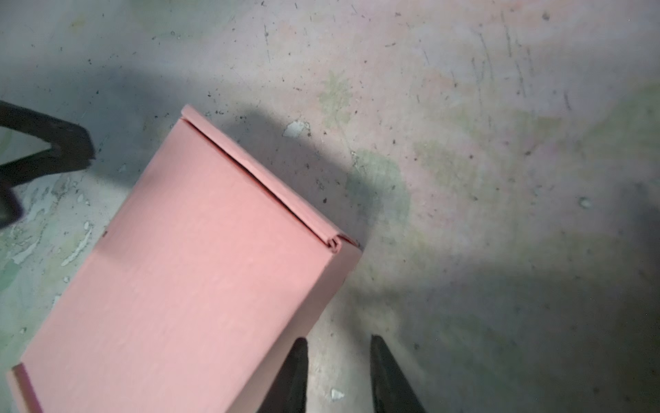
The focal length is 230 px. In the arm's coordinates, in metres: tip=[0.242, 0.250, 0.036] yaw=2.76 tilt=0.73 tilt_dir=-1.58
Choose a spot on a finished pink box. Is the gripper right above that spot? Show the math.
Finished pink box: at (216, 267)
Where the gripper would land: (347, 334)
Offset right in the picture ≈ -0.043 m
Offset up in the picture ≈ 0.030 m
Picture right, in the arm's axes = (cos(yaw), sin(yaw)) = (cos(2.76), sin(2.76)) = (-0.928, 0.372)
Picture up, in the arm's axes = (-sin(yaw), cos(yaw)) = (-0.372, -0.928)
Move = offset right * picture right + offset up * picture up = -0.043 * (-0.928, 0.372) + 0.030 * (-0.372, -0.928) = (0.029, -0.044) m
Goal = tip + move = (0.242, 0.250) + (0.029, -0.044) = (0.271, 0.206) m
Distance to move = sqrt(0.029^2 + (-0.044)^2) = 0.053 m
Lined up (within 0.02 m)? 0.053 >= 0.02, so no
